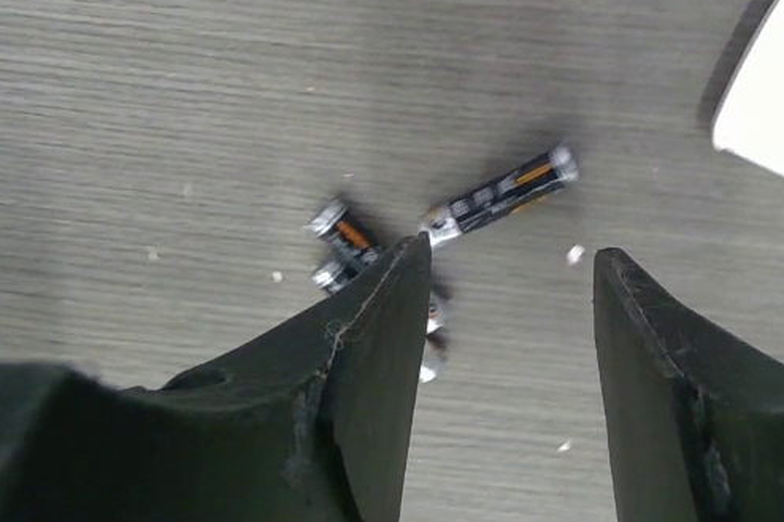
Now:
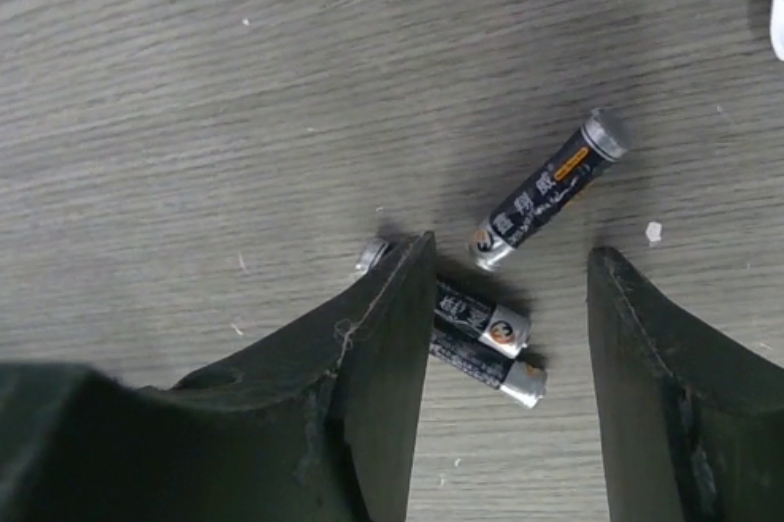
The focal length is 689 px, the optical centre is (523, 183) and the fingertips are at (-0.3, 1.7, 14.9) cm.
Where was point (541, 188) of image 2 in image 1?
[503, 188]
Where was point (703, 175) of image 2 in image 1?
[627, 218]
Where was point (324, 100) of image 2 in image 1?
[334, 68]
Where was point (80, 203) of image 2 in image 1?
[29, 89]
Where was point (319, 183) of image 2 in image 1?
[298, 138]
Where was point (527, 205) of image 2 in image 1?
[486, 199]
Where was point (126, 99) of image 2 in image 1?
[132, 6]
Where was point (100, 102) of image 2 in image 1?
[102, 1]
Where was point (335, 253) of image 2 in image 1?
[289, 204]
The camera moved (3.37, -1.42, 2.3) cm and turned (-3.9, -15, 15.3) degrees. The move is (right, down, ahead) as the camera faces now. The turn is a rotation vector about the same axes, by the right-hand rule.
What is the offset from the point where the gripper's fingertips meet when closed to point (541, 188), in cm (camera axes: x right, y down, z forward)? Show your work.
In image 1: (503, 188)
Lens distortion: small
With the camera's turn undone = (503, 188) rotated by (3.9, 15, -15.3) degrees = (680, 122)
Parallax in x = 680 − 541 = 139 px
Pixels from centre = 680 − 523 = 157 px
Depth = (focal length × move right − pixels from centre × move ahead) ÷ parallax = (689 × 3.37 − 157 × 2.3) ÷ 139 = (2321.93 − 361.1) ÷ 139 = 1960.83 ÷ 139 = 14.1 cm
Right of the camera = (x − centre x) × depth ÷ focal length = (541 − 523) × 14.1 ÷ 689 = 0.4 cm
Down from the camera = (y − centre y) × depth ÷ focal length = (188 − 183) × 14.1 ÷ 689 = 0.1 cm
From the fingertips = (right, down, depth) − fingertips = (0.4, 0.1, 14.1) − (-0.3, 1.7, 14.9) = (0.7, -1.6, -0.8) cm
Between the fingers? maybe
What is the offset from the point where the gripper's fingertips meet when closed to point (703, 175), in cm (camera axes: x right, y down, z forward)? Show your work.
In image 1: (627, 218)
Lens distortion: small
With the camera's turn undone = (627, 218) rotated by (3.9, 15, -15.3) degrees = (821, 116)
Parallax in x = 821 − 703 = 118 px
Pixels from centre = 821 − 523 = 298 px
Depth = (focal length × move right − pixels from centre × move ahead) ÷ parallax = (689 × 3.37 − 298 × 2.3) ÷ 118 = (2321.93 − 685.4) ÷ 118 = 1636.53 ÷ 118 = 13.9 cm
Right of the camera = (x − centre x) × depth ÷ focal length = (703 − 523) × 13.9 ÷ 689 = 3.6 cm
Down from the camera = (y − centre y) × depth ÷ focal length = (175 − 183) × 13.9 ÷ 689 = -0.2 cm
From the fingertips = (right, down, depth) − fingertips = (3.6, -0.2, 13.9) − (-0.3, 1.7, 14.9) = (3.9, -1.9, -1.0) cm
Between the fingers? no
